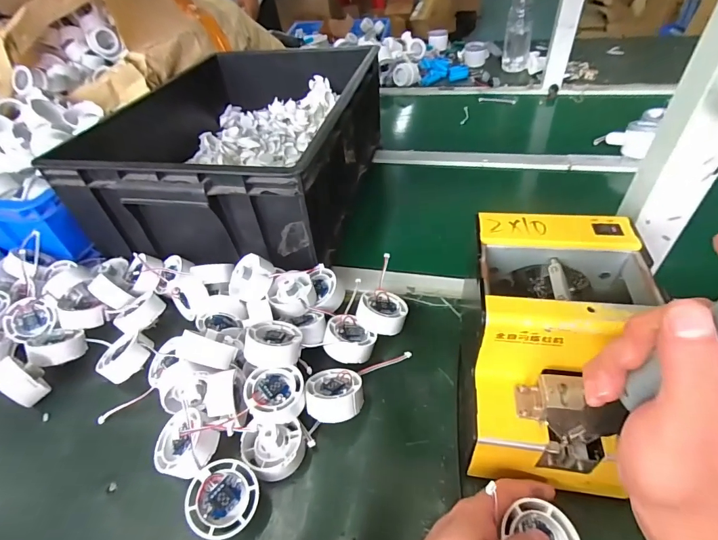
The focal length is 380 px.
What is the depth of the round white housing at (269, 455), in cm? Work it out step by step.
Opposite edges: (240, 451), (305, 451)
True size: about 5.8 cm
Size in pixels = 305 - 240 = 65 px
Distance = focal length * true size / size in pixels = 380 * 5.8 / 65 = 33.9 cm
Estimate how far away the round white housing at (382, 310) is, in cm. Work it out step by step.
Opposite edges: (355, 313), (408, 313)
True size: about 6.0 cm
Size in pixels = 408 - 355 = 53 px
Distance = focal length * true size / size in pixels = 380 * 6.0 / 53 = 43.0 cm
